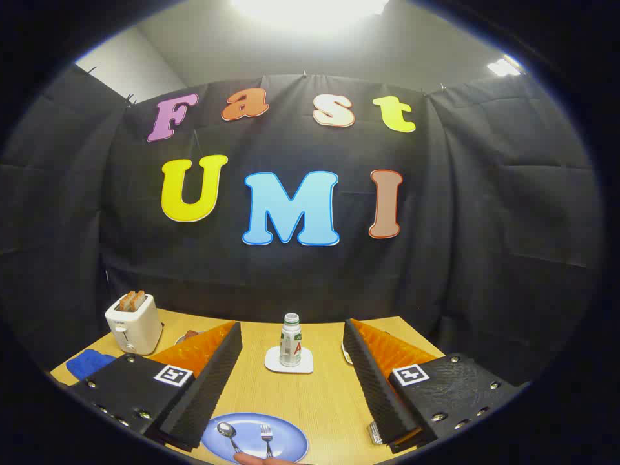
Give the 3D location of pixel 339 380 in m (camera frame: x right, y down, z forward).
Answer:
(0.084, 0.438, 0.416)

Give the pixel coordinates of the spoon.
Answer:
(227, 434)

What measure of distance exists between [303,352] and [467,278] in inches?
28.34

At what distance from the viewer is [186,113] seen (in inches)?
25.37

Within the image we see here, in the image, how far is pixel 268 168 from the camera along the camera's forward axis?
702mm

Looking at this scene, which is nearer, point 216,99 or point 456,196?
point 216,99

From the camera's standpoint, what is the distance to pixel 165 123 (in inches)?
25.17

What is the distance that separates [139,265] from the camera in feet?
2.180

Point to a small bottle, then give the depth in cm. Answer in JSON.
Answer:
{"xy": [290, 340], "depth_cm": 45.4}

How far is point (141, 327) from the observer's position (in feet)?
1.217

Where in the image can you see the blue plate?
[285, 434]

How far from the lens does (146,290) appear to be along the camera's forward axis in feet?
2.220

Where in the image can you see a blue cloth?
(89,362)

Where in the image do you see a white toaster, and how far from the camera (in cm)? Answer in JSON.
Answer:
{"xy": [134, 322], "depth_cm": 35.3}

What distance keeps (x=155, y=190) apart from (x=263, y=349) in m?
0.776

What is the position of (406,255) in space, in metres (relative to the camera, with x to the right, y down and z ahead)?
(0.393, 0.102, 0.792)

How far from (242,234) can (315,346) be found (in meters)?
0.507

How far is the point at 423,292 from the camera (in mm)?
781

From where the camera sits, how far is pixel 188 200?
2.229 feet

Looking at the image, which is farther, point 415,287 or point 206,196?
point 415,287

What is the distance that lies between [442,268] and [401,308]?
270mm

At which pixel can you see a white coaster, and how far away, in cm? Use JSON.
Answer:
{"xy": [274, 362], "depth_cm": 48.8}
